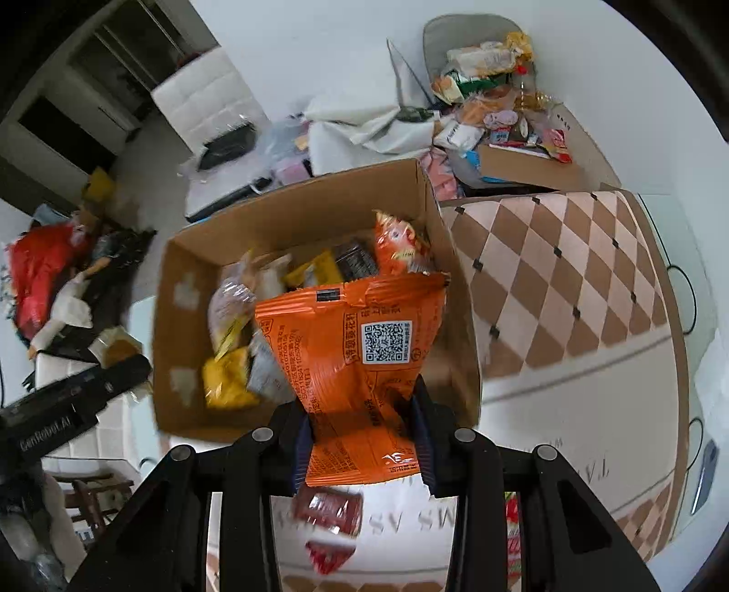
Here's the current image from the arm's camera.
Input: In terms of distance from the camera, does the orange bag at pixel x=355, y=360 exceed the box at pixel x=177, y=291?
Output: nope
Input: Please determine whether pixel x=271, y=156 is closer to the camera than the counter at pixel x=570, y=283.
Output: nope
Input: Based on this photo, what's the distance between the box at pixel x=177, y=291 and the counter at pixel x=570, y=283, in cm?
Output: 50.1 centimetres
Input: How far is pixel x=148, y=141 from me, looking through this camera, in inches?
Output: 82.9 inches
